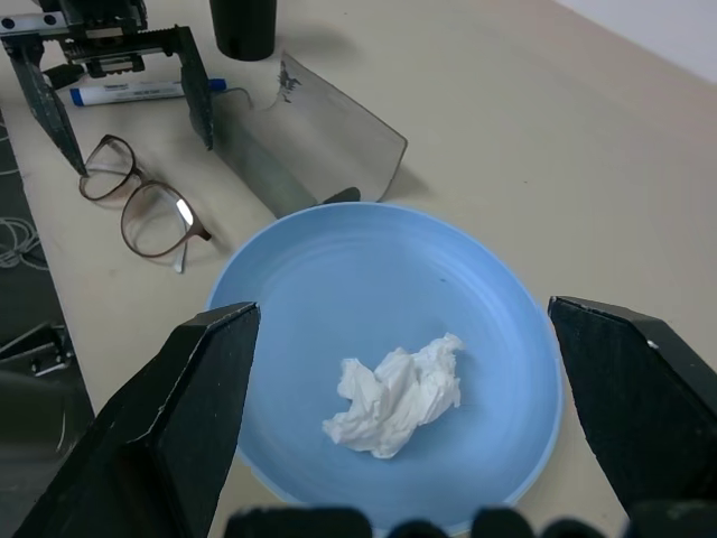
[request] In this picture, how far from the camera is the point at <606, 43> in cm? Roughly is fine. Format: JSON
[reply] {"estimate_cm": 62}
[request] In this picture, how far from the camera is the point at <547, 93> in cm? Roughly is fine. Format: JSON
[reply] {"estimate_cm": 50}
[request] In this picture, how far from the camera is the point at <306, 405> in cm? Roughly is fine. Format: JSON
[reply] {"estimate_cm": 23}
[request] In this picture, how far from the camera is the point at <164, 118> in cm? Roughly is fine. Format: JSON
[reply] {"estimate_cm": 38}
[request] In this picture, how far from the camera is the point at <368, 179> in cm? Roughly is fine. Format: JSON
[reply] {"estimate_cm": 35}
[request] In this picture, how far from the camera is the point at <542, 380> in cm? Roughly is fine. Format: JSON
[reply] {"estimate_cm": 24}
